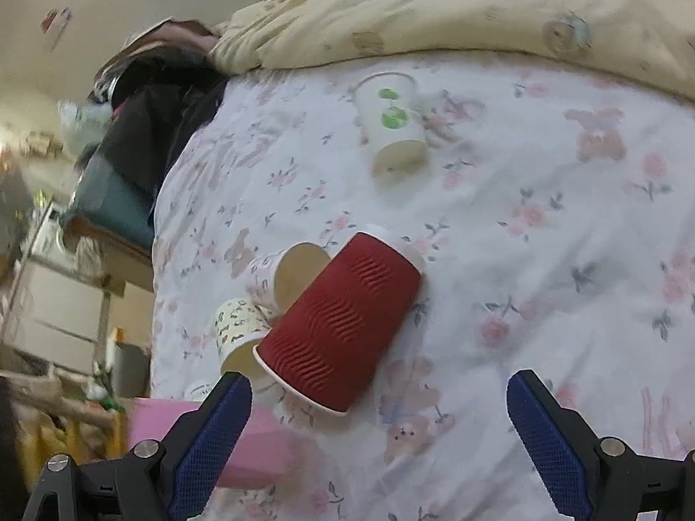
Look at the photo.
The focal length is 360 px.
Sliding a ruler held flat across the picture from its top edge downward, which of the white cup at (385, 97) or the red paper cup at (333, 336) does the ruler reach first? -> The white cup.
Calling sorted(objects, key=lambda o: o.y) on pixel coordinates with y pointing down, which is last, the white cup at (385, 97) or the red paper cup at (333, 336)? -> The red paper cup.
